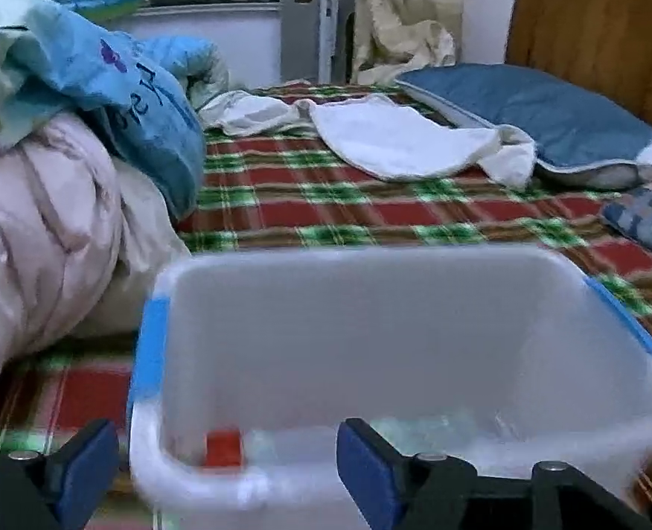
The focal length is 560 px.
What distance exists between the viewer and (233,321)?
34.4 centimetres

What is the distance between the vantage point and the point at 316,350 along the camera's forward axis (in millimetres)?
367

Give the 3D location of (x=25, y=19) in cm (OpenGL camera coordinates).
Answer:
(-23.1, 20.5, -36.8)

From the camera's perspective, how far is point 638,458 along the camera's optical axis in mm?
242

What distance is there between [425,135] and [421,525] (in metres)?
1.005

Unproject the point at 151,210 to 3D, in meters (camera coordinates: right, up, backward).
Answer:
(-0.157, 0.051, -0.485)

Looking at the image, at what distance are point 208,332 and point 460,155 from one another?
0.714m

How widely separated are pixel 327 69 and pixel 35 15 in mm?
1758

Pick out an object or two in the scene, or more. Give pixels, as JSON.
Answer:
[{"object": "clear bin", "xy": [414, 263]}]

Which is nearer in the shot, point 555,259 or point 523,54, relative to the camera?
point 555,259

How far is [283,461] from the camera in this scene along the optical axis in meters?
0.365

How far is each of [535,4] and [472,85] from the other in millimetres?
520

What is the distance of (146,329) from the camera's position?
0.259 m

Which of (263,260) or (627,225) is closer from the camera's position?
(263,260)

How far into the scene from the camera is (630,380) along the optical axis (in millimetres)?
279

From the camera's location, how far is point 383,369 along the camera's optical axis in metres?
0.386

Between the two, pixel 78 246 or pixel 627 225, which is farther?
pixel 627 225

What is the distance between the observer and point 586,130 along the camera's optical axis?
0.943 m
